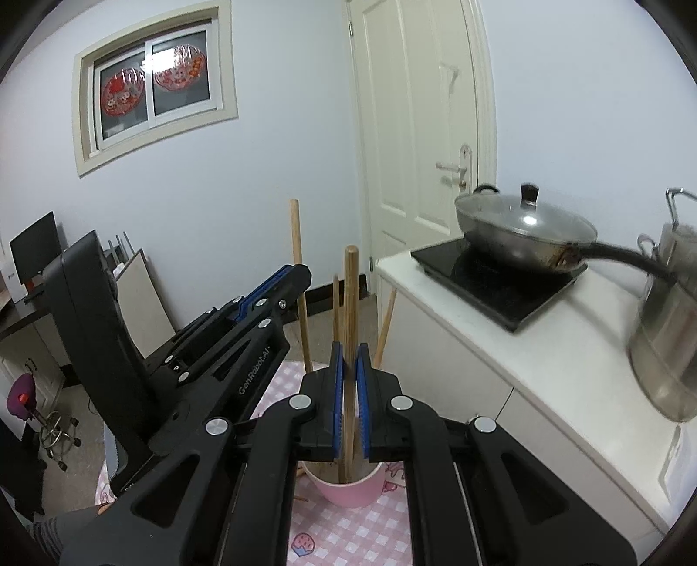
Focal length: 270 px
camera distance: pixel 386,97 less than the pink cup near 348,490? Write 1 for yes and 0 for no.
0
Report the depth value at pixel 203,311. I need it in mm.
Its depth is about 1547 mm.
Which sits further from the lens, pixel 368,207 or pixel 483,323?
Looks like pixel 368,207.
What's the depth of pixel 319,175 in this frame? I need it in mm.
I'd estimate 1485 mm.
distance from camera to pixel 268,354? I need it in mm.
I'd say 112 mm.
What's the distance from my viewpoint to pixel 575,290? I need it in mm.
Approximately 430 mm.
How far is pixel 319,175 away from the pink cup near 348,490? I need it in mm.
approx 1543 mm
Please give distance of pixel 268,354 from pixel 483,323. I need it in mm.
Somewhere around 379 mm.
